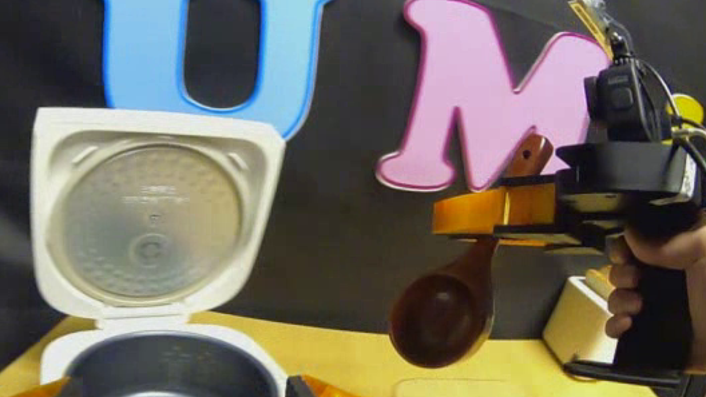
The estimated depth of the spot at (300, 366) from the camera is 0.624 m.
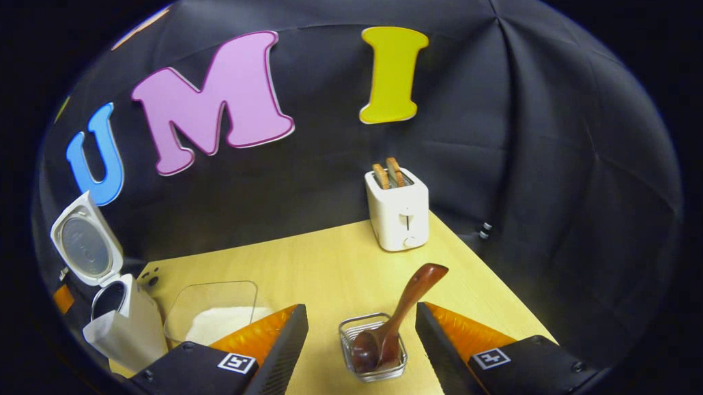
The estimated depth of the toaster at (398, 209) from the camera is 0.447 m.
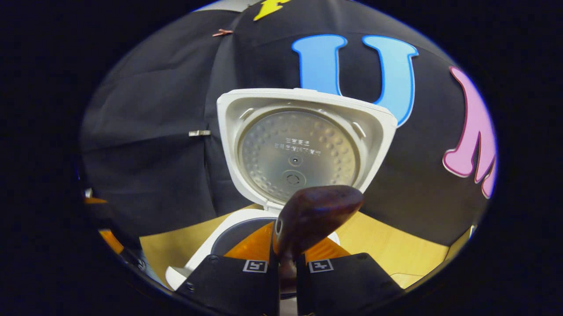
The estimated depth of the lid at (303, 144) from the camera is 0.173 m.
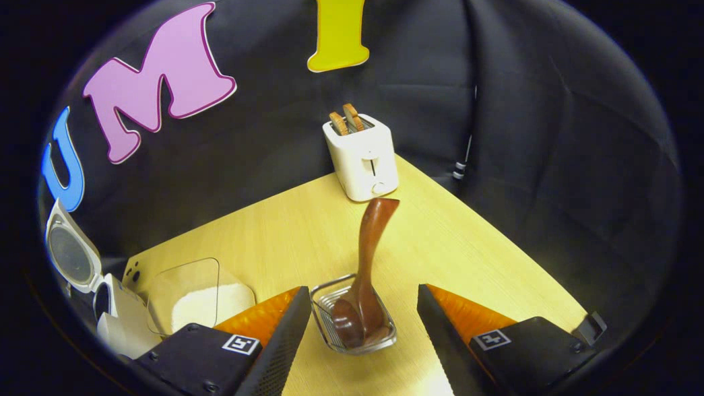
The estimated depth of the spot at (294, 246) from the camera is 0.427 m.
